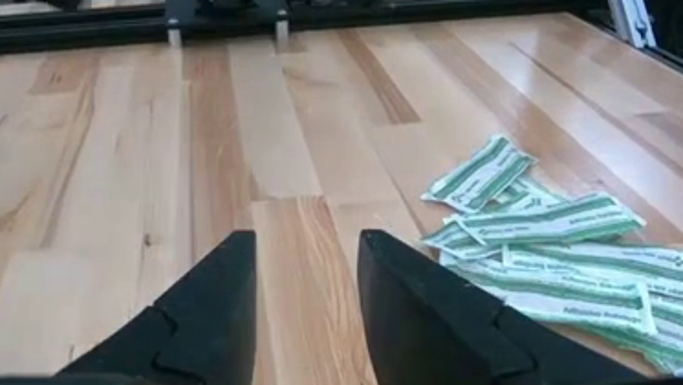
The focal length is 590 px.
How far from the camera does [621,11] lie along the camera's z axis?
0.568 metres

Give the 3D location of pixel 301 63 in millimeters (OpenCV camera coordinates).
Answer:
(-37, -115, 523)

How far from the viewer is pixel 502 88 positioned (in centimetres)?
48.2

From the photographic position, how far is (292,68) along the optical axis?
0.511 m

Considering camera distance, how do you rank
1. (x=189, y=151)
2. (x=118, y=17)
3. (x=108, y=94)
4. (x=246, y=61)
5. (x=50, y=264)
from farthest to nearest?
(x=118, y=17) > (x=246, y=61) > (x=108, y=94) > (x=189, y=151) > (x=50, y=264)

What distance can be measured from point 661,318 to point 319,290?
145mm

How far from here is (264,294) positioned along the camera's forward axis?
28.1 centimetres

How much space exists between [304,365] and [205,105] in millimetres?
260

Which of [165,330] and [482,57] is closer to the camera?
[165,330]

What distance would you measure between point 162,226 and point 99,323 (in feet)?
0.244

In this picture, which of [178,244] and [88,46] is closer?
[178,244]

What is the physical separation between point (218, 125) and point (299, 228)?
0.135 meters

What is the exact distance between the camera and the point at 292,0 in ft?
1.957

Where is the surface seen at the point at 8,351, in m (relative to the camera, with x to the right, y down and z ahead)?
(-0.145, 0.069, 0.243)

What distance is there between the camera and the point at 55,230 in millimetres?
314

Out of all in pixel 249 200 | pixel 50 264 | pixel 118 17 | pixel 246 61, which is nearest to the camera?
pixel 50 264

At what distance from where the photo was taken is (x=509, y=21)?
0.620 m

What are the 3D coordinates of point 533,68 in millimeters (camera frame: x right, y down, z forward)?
(158, -104, 515)

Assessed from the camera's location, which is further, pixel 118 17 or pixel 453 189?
pixel 118 17

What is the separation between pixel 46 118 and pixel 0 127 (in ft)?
0.111

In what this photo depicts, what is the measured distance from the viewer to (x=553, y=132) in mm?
422

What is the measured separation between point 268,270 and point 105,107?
0.769 feet

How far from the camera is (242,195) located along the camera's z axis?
13.77 inches
